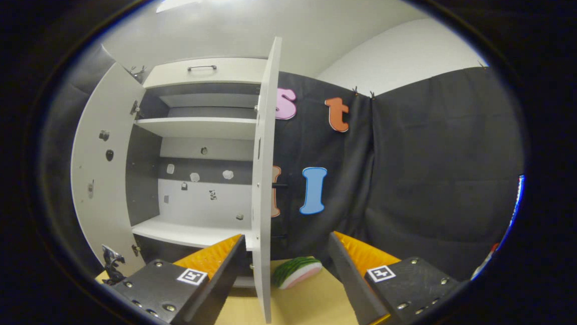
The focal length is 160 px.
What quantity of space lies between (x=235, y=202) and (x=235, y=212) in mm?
53

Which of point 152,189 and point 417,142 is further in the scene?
point 417,142

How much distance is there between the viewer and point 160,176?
559 millimetres

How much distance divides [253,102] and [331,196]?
27.20 inches

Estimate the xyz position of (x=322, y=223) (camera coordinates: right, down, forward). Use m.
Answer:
(0.194, 0.391, 0.837)

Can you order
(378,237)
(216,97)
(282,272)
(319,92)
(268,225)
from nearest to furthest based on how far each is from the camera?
(268,225), (282,272), (216,97), (378,237), (319,92)

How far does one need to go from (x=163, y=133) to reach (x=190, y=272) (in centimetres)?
68.0

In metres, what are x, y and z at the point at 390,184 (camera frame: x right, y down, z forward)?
(0.598, 0.141, 0.795)

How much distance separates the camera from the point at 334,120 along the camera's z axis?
90.6 centimetres

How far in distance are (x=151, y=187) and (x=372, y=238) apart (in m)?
1.22

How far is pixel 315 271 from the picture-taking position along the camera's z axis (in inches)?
20.92

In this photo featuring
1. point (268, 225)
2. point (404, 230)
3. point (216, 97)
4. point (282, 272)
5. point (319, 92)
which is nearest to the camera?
point (268, 225)

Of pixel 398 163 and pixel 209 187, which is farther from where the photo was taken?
pixel 398 163

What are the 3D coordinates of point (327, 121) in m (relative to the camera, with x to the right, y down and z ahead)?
(0.232, -0.274, 0.898)

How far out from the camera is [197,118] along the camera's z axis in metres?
0.42

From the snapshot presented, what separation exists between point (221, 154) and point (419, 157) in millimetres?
1008

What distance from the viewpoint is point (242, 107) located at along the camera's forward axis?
0.69 m

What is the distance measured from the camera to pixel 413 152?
2.289ft

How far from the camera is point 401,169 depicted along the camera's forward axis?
74.9 cm

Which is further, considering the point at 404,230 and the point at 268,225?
the point at 404,230

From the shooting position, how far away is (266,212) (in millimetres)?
207

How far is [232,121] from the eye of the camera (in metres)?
0.45

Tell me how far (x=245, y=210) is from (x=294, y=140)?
1.530ft
